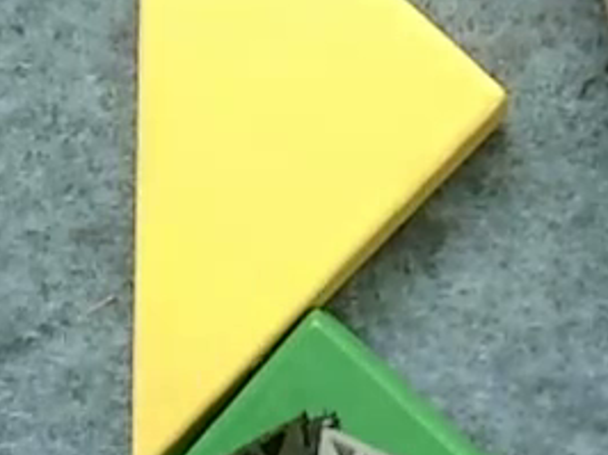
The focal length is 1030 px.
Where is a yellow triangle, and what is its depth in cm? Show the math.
Position in the image: (307, 104)
Opposite edges: (137, 121), (491, 126)
Size in pixels = sqrt((491 - 137)**2 + (126 - 121)**2) = 354 px
Real size ~ 4.9 cm
Distance from the camera = focal length * real size / size in pixels = 1030 * 4.9 / 354 = 14.3 cm
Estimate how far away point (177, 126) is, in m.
0.141
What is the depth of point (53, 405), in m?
0.149
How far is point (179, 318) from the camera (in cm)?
14.0
